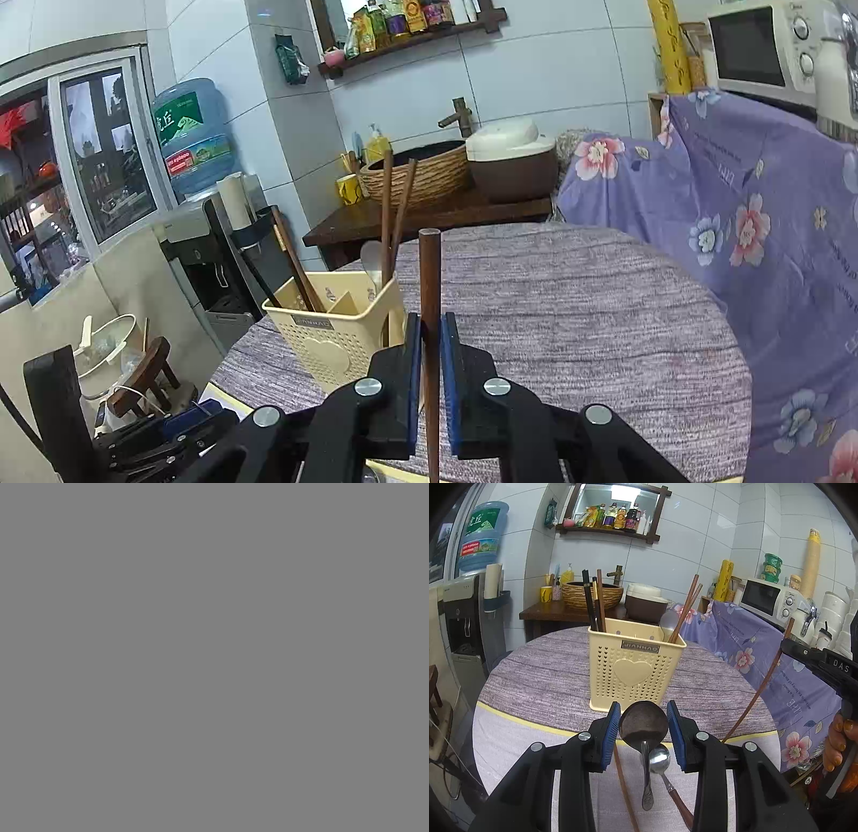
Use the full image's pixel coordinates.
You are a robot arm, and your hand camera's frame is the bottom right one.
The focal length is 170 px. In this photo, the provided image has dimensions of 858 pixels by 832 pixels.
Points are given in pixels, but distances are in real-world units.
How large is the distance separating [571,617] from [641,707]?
790 mm

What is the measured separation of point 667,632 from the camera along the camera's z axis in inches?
10.93

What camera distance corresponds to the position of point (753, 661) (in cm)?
73.0

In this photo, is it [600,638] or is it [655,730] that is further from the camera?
[600,638]

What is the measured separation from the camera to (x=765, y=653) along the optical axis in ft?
2.209

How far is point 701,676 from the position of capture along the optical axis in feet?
1.547

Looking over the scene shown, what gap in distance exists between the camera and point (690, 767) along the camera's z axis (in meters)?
0.062

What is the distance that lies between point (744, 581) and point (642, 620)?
87.3 cm

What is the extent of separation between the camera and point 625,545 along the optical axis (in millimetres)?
988

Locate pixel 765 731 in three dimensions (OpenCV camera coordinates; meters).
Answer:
(0.302, 0.171, 0.300)

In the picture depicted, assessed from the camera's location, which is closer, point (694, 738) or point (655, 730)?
point (694, 738)

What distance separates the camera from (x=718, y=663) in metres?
0.576

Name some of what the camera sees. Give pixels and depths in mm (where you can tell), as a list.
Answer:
- grey-purple cloth (541, 676): 324 mm
- brown chopstick (623, 781): 183 mm
- smaller steel spoon (659, 756): 212 mm
- wooden side table (547, 614): 723 mm
- water dispenser (461, 612)
- purple flowered cover (764, 649): 681 mm

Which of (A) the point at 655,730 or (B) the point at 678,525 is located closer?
(A) the point at 655,730

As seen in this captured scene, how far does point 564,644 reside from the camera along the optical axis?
47.1cm

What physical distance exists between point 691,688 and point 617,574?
965 millimetres

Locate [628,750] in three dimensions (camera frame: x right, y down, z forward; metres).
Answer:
(-0.025, 0.136, 0.232)

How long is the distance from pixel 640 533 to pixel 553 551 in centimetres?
65.9
